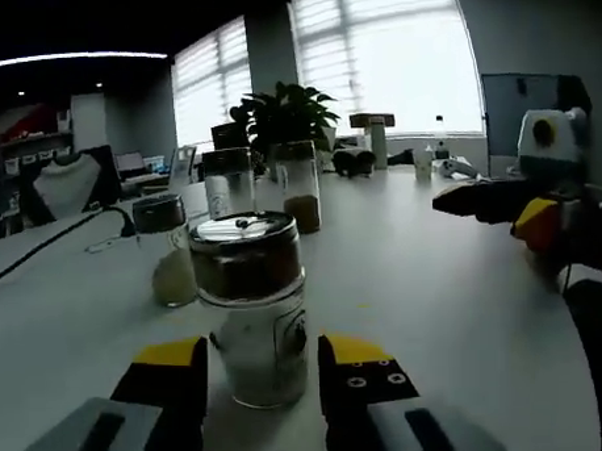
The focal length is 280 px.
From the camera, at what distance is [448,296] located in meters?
0.192

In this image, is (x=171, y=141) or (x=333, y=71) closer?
(x=333, y=71)

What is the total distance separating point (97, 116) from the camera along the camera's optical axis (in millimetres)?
3630

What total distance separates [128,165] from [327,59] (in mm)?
2446

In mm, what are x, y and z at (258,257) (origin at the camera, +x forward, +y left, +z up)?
(95, 15, -11)

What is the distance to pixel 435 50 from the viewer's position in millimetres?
1753

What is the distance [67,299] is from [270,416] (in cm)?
24.7

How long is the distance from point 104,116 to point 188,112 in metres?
1.889

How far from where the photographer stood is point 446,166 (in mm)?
787

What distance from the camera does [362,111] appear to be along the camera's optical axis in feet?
7.532

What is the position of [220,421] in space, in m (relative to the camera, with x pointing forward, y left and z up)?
(0.103, 0.035, -0.093)

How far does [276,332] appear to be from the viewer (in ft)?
0.336

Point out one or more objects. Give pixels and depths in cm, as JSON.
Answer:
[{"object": "seasoning bottle", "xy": [251, 321], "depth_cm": 9.8}]

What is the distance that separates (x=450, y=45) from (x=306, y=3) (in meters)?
1.505

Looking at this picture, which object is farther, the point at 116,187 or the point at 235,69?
the point at 235,69

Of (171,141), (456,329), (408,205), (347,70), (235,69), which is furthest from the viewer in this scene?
(171,141)

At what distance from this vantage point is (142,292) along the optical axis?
0.758 ft

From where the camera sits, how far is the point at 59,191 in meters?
0.767
